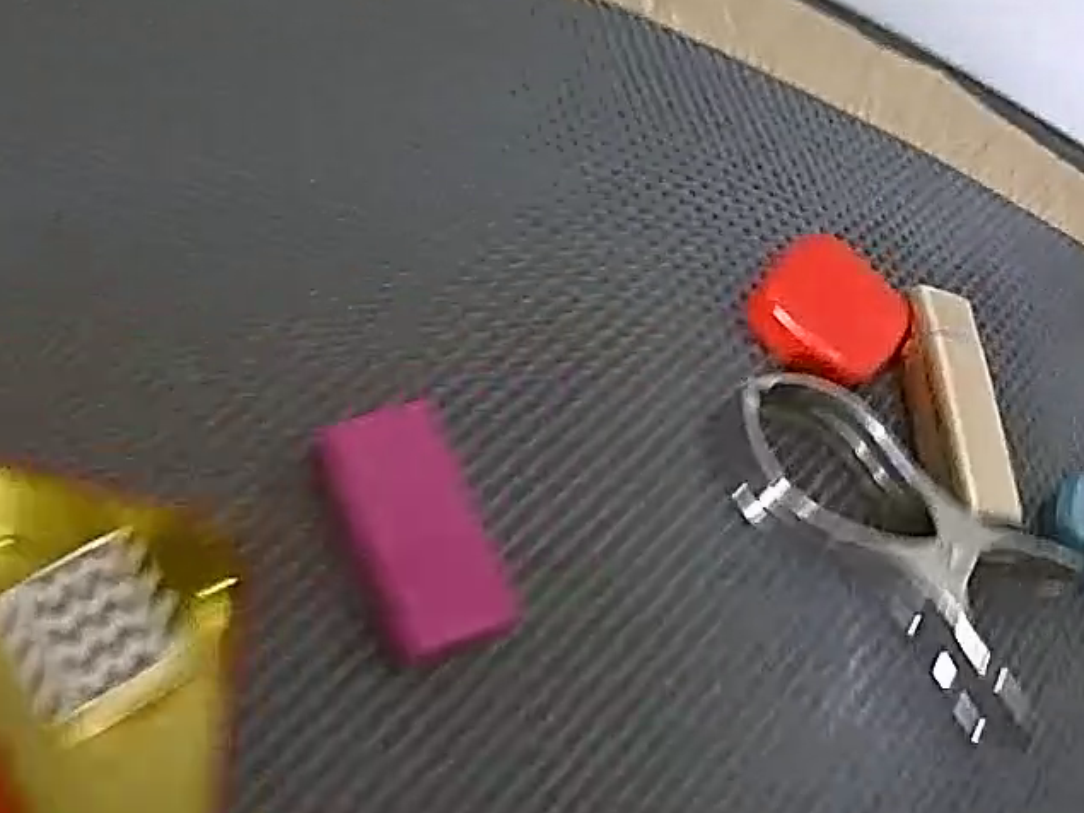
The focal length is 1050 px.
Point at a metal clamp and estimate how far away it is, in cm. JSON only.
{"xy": [891, 523], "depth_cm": 29.4}
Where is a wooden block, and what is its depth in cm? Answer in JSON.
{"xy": [961, 405], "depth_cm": 30.5}
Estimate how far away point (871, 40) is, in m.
0.40
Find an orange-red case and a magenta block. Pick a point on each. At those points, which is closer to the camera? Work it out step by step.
Orange-red case: pixel (821, 311), depth: about 29.8 cm
Magenta block: pixel (415, 523), depth: about 23.1 cm
Compare the depths: 23.1 < 29.8
Closer to the camera: magenta block
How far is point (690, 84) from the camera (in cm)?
32.9
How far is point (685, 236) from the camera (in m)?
0.31
